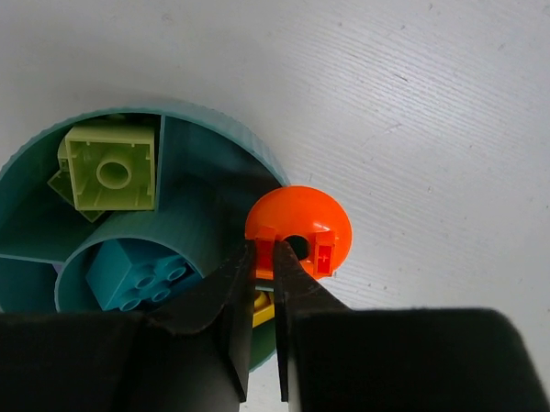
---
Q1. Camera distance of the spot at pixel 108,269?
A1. roughly 148 millimeters

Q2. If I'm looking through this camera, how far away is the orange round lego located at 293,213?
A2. roughly 153 millimeters

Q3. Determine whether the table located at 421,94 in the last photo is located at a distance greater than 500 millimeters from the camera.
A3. no

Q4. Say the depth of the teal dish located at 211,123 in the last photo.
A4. roughly 149 millimeters

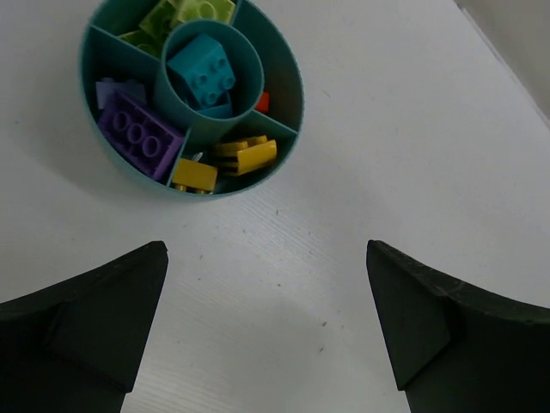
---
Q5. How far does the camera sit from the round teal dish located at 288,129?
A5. roughly 244 millimeters

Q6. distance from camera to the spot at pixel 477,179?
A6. roughly 488 millimeters

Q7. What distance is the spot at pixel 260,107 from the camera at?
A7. roughly 288 millimeters

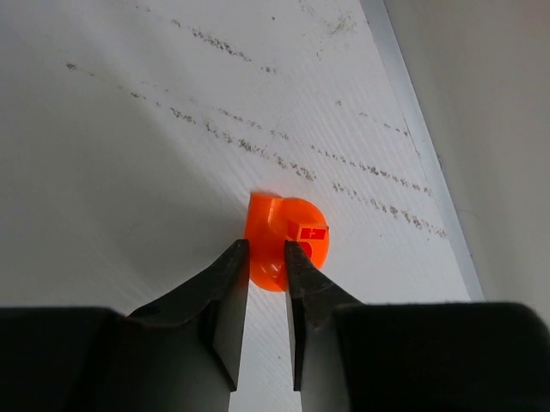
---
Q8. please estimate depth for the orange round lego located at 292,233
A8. roughly 152 millimeters

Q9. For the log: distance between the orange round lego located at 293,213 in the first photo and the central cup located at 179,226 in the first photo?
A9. roughly 49 millimeters

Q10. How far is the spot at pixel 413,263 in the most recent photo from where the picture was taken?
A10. roughly 211 millimeters

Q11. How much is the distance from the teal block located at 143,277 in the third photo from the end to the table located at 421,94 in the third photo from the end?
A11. roughly 207 millimeters

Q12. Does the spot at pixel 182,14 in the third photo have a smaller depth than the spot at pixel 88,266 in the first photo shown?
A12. yes

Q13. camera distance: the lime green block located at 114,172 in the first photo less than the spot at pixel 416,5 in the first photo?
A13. yes

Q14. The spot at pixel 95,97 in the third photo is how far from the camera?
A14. roughly 114 millimeters

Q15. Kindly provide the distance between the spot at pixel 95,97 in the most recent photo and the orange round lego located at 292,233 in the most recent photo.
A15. roughly 93 millimeters

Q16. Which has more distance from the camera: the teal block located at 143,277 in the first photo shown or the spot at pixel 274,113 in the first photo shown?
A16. the spot at pixel 274,113 in the first photo shown

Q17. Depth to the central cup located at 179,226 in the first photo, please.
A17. roughly 153 millimeters

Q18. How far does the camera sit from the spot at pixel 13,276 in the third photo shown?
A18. roughly 114 millimeters

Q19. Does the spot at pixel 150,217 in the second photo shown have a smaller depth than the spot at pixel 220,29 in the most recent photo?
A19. no

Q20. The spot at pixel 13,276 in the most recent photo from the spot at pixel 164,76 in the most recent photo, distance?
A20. roughly 87 millimeters

